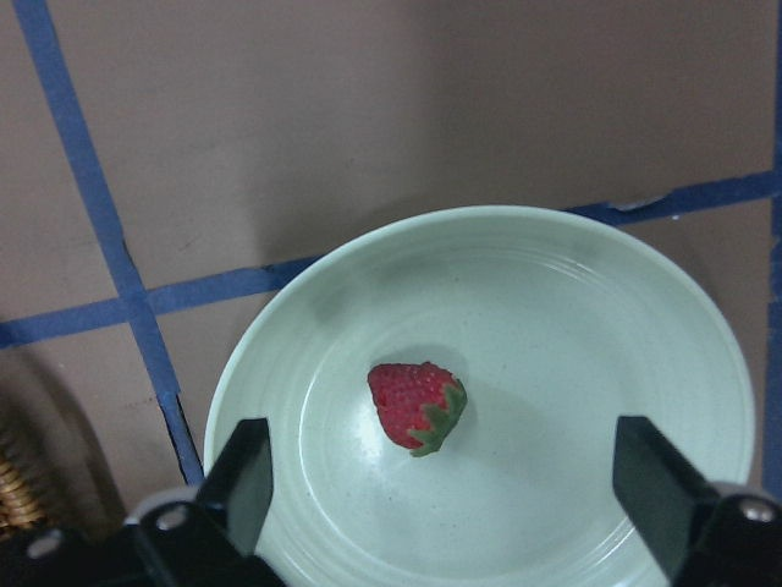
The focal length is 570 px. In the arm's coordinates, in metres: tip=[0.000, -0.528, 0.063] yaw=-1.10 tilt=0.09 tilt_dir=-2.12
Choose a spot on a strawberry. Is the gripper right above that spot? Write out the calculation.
Strawberry: pixel (419, 400)
Spot straight below the gripper: (431, 374)
Offset right in the picture: about -0.005 m
Offset up in the picture: about -0.007 m
Picture right, in the arm's axes = (cos(yaw), sin(yaw)) = (cos(-1.10), sin(-1.10)) = (0.454, -0.891)
Picture up, in the arm's axes = (-sin(yaw), cos(yaw)) = (0.891, 0.454)
Move = offset right * picture right + offset up * picture up = -0.005 * (0.454, -0.891) + (-0.007) * (0.891, 0.454) = (-0.009, 0.001) m
Goal = tip + move = (0.000, -0.528) + (-0.009, 0.001) = (-0.009, -0.527) m
Length of the move = sqrt((-0.009)^2 + 0.001^2) = 0.009 m
Lined up (within 0.02 m)? 0.009 < 0.02, so yes
